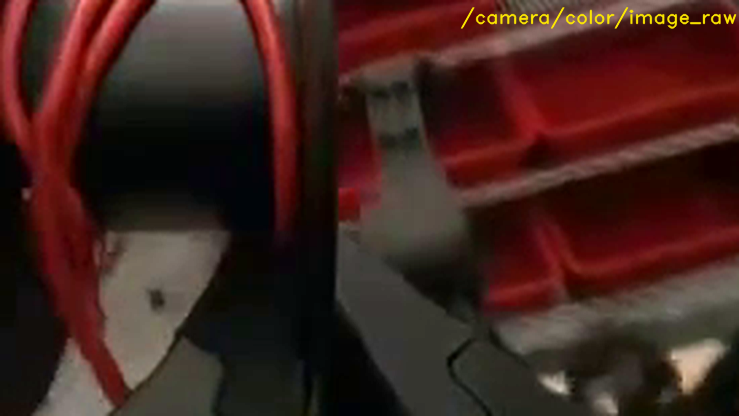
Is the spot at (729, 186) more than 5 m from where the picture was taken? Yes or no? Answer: No.
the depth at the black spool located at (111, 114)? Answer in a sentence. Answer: The black spool located at (111, 114) lies at roughly 0.10 m from the camera.
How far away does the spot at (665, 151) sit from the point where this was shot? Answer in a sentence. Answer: Looking through the camera, the spot at (665, 151) is about 2.10 m away.
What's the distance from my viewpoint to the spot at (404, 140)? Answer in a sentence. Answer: In camera coordinates, the spot at (404, 140) has a depth of 0.73 m.
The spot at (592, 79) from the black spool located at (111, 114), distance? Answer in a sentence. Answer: Going straight from the spot at (592, 79) to the black spool located at (111, 114) covers 2.18 m.
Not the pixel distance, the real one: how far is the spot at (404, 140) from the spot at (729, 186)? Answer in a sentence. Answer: The spot at (404, 140) and the spot at (729, 186) sit about 1.74 m from each other.
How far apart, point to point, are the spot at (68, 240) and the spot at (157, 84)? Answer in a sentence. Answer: The spot at (157, 84) lies at a distance from the spot at (68, 240) of about 0.02 m.
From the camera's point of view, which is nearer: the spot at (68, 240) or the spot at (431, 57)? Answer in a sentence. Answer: Comparing how far the spot at (68, 240) and the spot at (431, 57) are from the camera, the nearer is the spot at (68, 240).
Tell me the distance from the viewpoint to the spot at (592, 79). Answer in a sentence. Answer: From the lens, the spot at (592, 79) is about 2.19 m away.
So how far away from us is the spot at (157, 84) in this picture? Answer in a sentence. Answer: Measured from the camera, the spot at (157, 84) is 0.10 m away.
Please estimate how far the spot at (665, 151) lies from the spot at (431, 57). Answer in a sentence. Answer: The distance separating the spot at (665, 151) and the spot at (431, 57) is roughly 0.58 m.
